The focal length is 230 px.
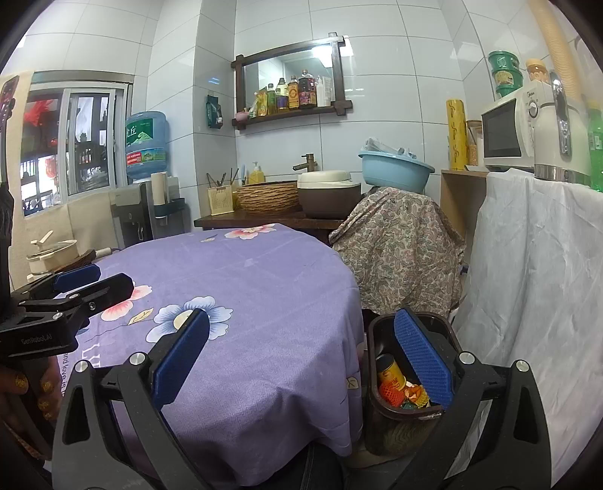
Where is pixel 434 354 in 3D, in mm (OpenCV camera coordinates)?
(51, 42, 71)

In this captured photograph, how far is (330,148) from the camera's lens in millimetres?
1244

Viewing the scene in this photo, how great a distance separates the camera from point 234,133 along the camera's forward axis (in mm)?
1396

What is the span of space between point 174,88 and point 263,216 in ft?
3.311

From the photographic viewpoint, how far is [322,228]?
0.912 meters

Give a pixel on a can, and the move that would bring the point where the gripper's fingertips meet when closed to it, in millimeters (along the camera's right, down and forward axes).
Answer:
[392,373], offset (236, 304, 379)

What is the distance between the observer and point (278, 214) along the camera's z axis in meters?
1.052

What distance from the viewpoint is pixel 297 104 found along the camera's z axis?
114.0 centimetres

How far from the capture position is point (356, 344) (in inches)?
14.88

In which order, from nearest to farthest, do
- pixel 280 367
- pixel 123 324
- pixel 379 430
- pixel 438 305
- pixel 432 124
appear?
pixel 280 367
pixel 123 324
pixel 379 430
pixel 438 305
pixel 432 124

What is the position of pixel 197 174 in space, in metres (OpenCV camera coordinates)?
(-0.570, -0.378, 1.134)

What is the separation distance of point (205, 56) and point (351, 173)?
1177 millimetres

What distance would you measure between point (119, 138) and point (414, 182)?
1676mm

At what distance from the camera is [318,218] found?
0.920 m

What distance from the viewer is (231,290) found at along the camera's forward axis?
0.393 meters

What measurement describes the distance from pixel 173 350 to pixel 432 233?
0.893 meters

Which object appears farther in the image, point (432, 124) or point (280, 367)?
point (432, 124)

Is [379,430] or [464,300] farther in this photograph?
[464,300]
